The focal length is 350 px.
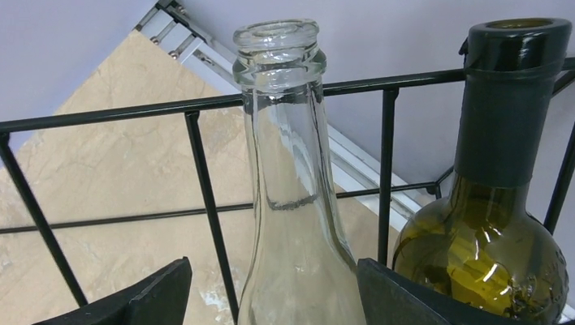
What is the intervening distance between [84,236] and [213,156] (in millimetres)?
146

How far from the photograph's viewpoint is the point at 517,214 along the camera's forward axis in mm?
141

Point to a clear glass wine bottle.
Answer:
[294,224]

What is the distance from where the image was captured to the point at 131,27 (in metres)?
0.39

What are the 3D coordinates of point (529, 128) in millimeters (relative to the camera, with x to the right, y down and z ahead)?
(84, -12, 124)

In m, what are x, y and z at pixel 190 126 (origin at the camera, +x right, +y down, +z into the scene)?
(-0.041, -0.015, 0.149)

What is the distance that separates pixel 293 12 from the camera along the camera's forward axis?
10.78 inches

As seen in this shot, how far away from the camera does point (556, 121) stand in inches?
7.22

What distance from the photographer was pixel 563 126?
0.602 ft

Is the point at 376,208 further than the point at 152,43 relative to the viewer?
No

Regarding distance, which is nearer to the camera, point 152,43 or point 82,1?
point 82,1

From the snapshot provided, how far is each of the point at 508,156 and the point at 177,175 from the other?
283 millimetres

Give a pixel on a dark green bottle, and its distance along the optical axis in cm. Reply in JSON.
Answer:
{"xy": [496, 224], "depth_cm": 14.1}

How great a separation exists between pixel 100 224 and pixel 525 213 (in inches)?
13.23

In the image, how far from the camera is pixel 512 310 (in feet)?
0.46

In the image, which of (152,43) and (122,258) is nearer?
(122,258)

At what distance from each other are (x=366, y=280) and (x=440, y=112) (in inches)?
6.53

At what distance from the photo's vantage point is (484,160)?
132mm

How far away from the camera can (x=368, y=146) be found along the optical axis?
0.35m

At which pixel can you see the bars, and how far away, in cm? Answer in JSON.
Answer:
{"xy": [201, 167], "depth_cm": 15.9}
